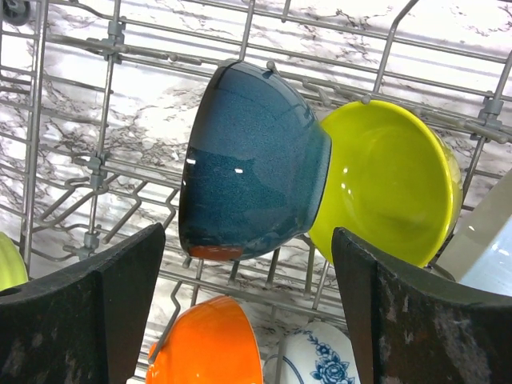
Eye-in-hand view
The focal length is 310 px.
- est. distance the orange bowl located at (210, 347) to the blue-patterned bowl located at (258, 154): 15 cm
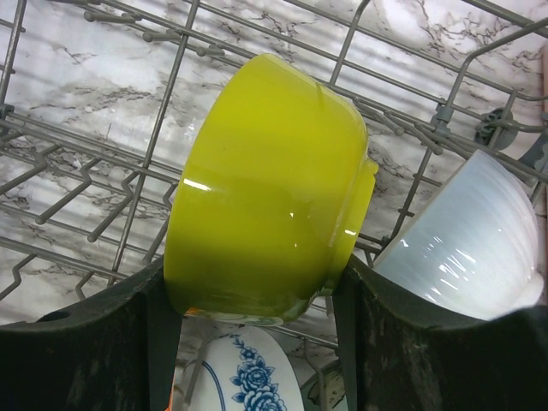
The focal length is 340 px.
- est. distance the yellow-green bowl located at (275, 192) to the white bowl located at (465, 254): 9 cm
